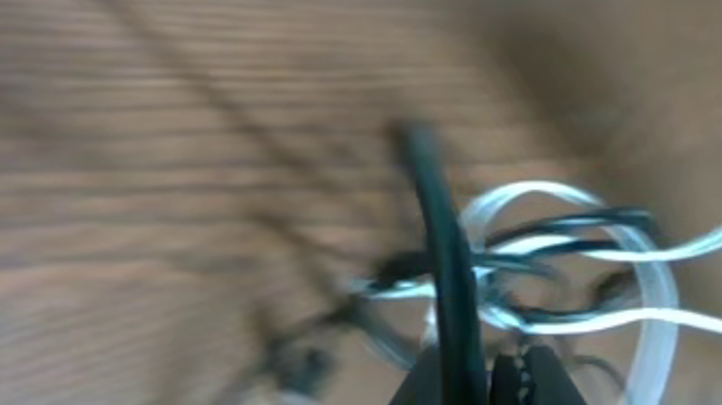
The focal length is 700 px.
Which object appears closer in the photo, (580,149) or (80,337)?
(80,337)

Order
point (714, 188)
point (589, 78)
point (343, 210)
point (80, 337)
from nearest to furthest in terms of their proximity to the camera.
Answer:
point (80, 337) → point (343, 210) → point (589, 78) → point (714, 188)

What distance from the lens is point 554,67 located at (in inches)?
20.07

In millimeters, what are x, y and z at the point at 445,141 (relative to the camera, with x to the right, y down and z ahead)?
(51, -37, 421)

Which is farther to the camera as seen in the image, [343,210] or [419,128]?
[419,128]

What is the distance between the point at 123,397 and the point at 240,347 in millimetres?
49

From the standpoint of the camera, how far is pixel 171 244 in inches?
12.27

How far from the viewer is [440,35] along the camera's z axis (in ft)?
1.452

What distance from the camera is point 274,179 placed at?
347mm

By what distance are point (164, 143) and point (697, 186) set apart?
480mm

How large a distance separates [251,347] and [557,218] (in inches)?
8.95

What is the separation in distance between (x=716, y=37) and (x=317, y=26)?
1.769 ft

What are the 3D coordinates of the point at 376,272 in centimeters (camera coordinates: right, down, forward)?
(0.9, 3.5, 37.0)

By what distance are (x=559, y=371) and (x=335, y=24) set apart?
1.091ft

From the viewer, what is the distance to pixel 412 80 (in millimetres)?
418

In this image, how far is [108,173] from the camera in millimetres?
304

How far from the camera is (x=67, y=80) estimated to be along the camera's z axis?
0.302 m

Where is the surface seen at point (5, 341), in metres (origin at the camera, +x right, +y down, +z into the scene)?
(-0.120, 0.047, 0.271)

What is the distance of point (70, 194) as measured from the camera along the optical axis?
29.4 cm

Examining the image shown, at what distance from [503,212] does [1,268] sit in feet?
0.887

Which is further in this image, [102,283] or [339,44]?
[339,44]

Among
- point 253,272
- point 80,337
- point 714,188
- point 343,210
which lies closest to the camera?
point 80,337

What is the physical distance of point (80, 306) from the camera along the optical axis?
0.942 ft
